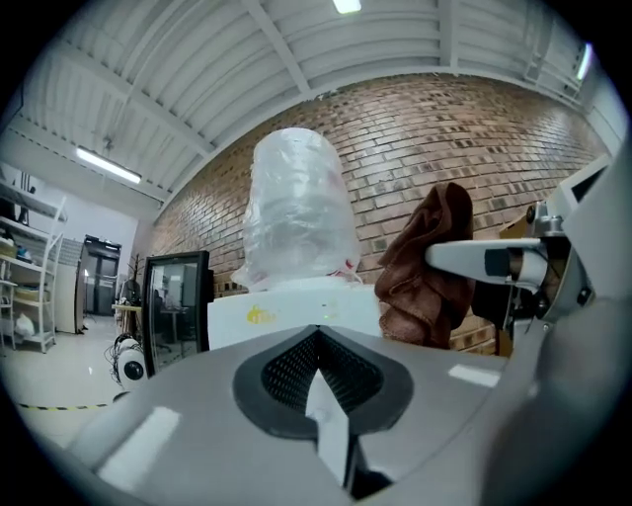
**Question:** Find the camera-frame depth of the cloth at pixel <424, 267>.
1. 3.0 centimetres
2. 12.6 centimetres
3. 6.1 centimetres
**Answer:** 2. 12.6 centimetres

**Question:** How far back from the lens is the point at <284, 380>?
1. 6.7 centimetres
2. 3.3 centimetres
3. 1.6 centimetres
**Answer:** 1. 6.7 centimetres

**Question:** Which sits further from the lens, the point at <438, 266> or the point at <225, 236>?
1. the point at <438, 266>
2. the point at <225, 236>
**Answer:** 2. the point at <225, 236>

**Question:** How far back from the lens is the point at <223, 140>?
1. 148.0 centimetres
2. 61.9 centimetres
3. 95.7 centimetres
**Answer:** 1. 148.0 centimetres

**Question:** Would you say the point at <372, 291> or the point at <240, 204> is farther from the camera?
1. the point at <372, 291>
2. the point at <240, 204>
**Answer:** 2. the point at <240, 204>

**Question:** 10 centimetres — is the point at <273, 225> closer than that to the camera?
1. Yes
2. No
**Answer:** 2. No

